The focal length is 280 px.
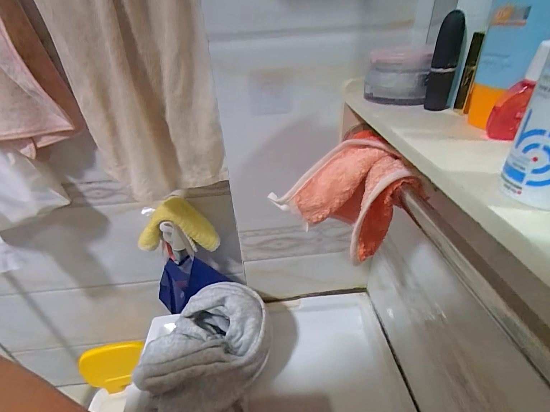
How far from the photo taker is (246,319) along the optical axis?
47.8cm

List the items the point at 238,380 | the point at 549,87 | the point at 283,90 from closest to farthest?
1. the point at 549,87
2. the point at 283,90
3. the point at 238,380

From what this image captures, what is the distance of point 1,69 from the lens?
0.507 metres

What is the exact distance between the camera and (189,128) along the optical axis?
505mm

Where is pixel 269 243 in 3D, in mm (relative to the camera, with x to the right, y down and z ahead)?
(-10, 74, 553)

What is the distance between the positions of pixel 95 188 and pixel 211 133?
0.440 metres

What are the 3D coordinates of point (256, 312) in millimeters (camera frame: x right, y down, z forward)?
(-31, 184, 493)

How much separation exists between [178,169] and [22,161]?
0.356 meters

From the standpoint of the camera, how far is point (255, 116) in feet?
1.393

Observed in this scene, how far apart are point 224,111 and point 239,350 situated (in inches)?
15.01

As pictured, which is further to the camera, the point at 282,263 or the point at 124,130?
the point at 282,263

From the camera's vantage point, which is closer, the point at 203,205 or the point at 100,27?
the point at 100,27

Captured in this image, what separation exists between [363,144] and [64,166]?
2.424ft

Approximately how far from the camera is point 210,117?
19.68 inches

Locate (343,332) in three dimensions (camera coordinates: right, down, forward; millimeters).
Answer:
(147, 271, 612)

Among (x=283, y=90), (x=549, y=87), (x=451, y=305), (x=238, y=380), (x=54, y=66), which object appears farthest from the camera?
(x=54, y=66)

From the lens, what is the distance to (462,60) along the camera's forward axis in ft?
0.801

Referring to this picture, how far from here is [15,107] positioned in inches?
21.30

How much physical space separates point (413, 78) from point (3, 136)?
2.357ft

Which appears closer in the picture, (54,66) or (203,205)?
(54,66)

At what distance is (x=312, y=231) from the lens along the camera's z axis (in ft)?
1.787

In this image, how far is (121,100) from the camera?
466mm

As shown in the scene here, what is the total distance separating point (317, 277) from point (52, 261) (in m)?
0.801
